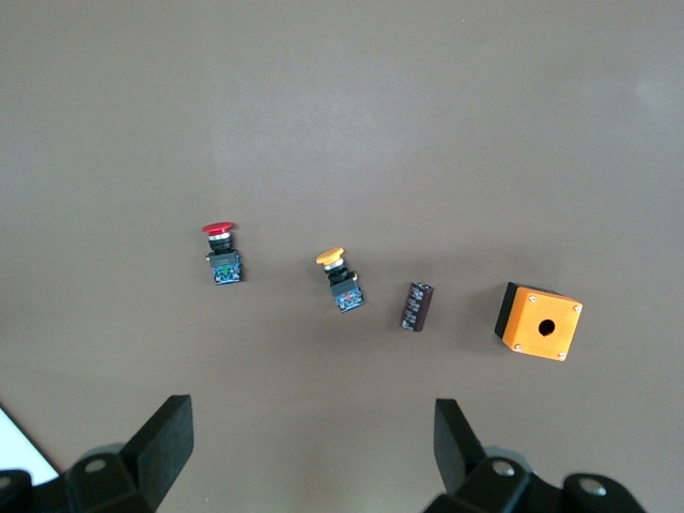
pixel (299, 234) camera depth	0.554 metres
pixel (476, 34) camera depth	0.508 metres
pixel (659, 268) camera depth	0.561 metres
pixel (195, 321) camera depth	0.577 metres
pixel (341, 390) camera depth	0.594 metres
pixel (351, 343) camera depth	0.581 metres
